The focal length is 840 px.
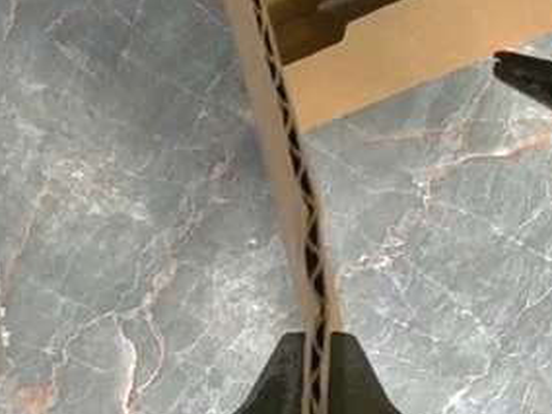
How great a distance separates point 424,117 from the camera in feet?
0.760

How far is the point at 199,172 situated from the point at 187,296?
3.7 cm

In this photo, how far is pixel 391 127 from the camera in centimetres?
23.2

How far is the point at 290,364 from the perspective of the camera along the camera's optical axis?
123mm

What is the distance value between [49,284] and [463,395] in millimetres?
129

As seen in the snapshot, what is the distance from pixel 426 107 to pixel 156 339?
0.333 feet

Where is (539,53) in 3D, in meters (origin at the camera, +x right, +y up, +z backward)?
(0.073, 0.042, -0.230)

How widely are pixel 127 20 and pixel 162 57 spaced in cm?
1.2

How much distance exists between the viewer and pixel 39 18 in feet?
0.709

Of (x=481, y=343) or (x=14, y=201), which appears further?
(x=481, y=343)

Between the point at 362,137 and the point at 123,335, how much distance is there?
0.291ft

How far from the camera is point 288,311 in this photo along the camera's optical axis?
0.246m

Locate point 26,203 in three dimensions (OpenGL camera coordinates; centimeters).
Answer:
(-6.6, 0.1, -22.9)

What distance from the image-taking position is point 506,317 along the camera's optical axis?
253 mm

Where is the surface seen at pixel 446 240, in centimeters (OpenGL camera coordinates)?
(5.0, -1.0, -24.3)

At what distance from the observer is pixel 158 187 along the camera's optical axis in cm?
23.1

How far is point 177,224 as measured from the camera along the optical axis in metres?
0.235

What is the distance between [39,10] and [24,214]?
5.4 cm

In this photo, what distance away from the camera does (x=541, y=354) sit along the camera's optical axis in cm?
25.8
